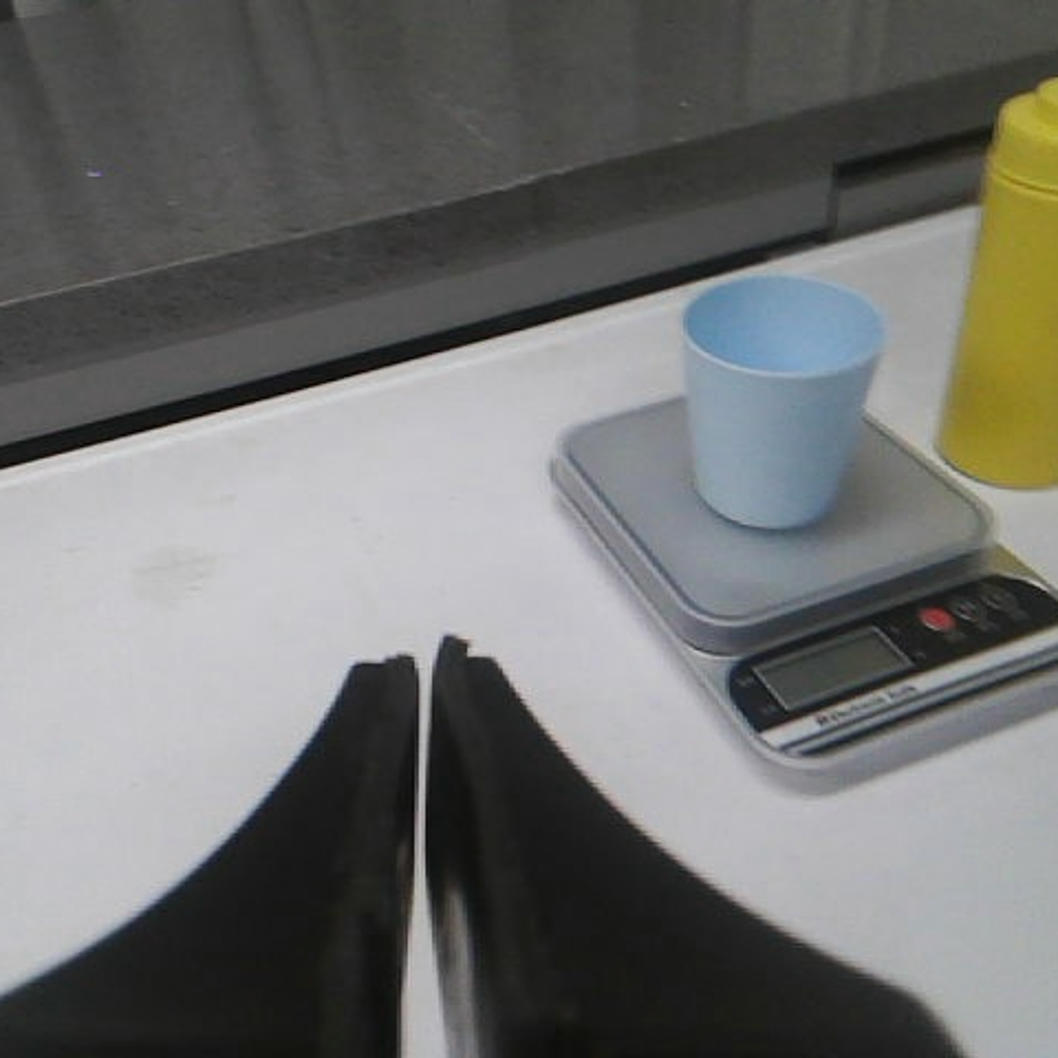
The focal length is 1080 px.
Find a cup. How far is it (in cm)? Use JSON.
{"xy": [779, 347], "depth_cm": 45.2}
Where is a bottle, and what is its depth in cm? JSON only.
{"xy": [1043, 292], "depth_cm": 45.3}
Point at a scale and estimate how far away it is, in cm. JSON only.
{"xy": [871, 638], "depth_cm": 41.9}
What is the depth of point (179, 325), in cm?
58.9
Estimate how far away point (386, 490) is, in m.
0.55
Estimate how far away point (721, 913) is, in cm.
6.9
